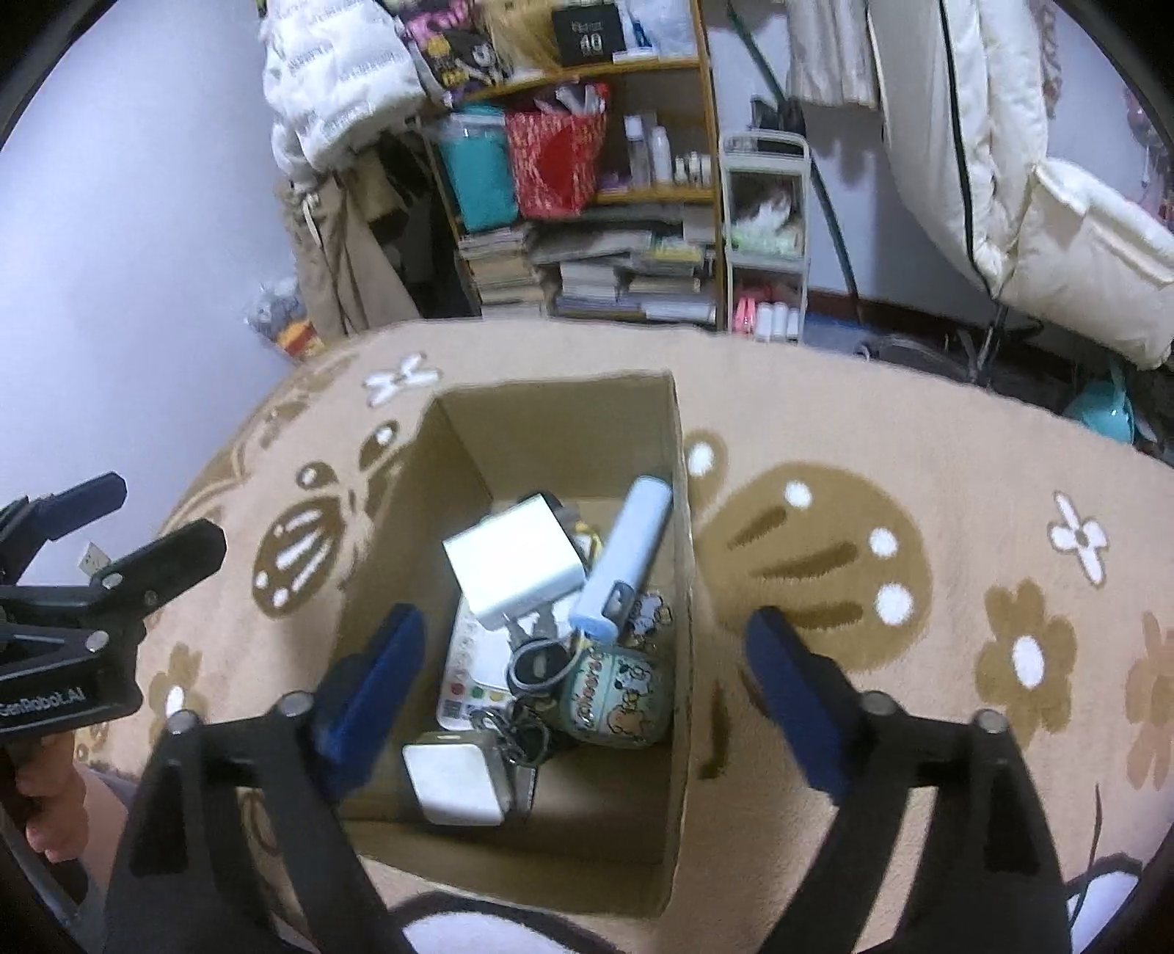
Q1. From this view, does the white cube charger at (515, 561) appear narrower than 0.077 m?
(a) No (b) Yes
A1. b

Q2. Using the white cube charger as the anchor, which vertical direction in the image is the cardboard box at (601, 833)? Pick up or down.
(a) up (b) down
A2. b

